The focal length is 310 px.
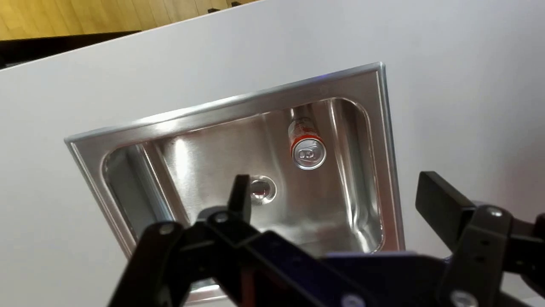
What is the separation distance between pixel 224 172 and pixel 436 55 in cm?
40.1

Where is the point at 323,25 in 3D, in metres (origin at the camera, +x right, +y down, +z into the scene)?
(0.064, -0.168, 0.406)

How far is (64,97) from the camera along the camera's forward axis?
1.473ft

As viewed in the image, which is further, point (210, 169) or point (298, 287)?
point (210, 169)

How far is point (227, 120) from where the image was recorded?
0.46 m

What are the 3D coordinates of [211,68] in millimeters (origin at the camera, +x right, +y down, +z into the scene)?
(-87, -119, 429)

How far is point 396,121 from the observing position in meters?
0.45

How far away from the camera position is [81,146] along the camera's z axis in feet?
1.53

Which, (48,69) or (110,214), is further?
(110,214)

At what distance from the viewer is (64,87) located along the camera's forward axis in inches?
17.48

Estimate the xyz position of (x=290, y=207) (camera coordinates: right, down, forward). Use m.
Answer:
(0.031, 0.106, 0.630)

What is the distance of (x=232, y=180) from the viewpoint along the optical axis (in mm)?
610

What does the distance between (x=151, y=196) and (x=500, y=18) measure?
597mm

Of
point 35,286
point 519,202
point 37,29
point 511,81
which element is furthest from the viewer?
point 37,29

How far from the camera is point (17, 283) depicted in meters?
0.59

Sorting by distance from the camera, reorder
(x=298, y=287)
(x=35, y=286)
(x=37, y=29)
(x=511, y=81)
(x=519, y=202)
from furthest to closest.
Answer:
(x=37, y=29) → (x=35, y=286) → (x=519, y=202) → (x=511, y=81) → (x=298, y=287)

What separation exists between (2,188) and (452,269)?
652mm

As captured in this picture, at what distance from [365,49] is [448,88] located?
5.13 inches

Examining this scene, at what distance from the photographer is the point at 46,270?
576 mm

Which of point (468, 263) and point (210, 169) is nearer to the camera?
point (468, 263)

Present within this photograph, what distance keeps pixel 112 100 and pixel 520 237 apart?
1.571 ft

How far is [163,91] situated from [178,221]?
284 millimetres

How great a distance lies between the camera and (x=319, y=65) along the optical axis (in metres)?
0.42
